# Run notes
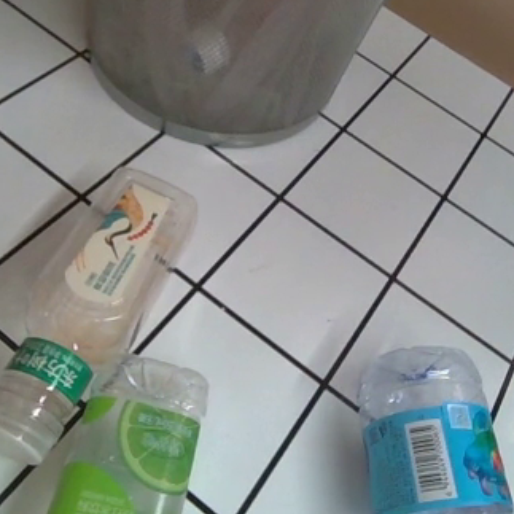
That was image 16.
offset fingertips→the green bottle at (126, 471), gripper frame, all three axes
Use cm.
The green bottle at (126, 471) is 6.8 cm left, 16.7 cm down and 12.2 cm forward.

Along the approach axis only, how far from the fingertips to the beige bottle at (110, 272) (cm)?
That'd be 20.5 cm.

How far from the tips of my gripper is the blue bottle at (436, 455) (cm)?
My estimate: 24.8 cm.

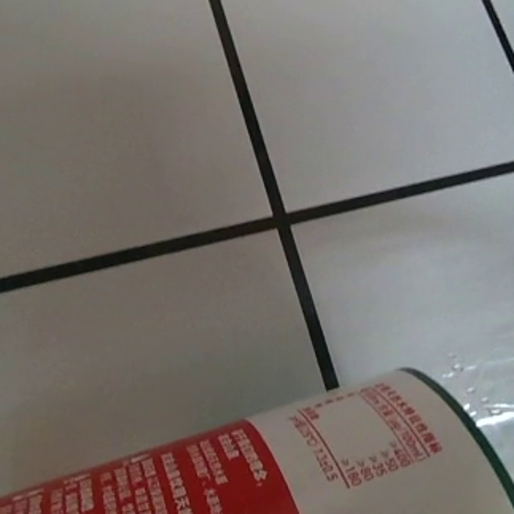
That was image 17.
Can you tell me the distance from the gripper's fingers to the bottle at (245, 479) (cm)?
approx 1.2 cm

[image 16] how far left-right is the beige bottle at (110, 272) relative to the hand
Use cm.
It's 8.8 cm left.

